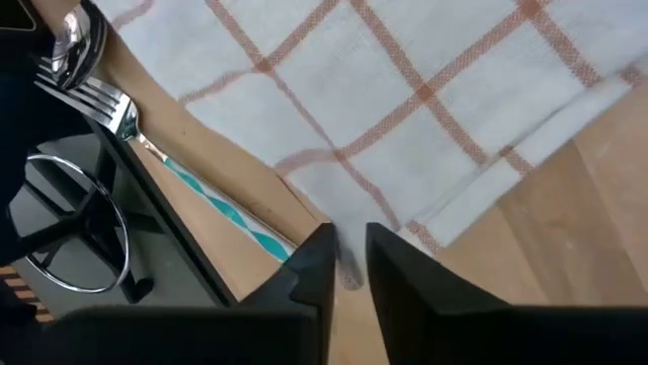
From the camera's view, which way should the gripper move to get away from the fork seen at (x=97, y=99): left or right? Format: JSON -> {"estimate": "right"}
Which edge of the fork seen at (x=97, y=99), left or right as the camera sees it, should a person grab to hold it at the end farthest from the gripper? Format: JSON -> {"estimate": "left"}
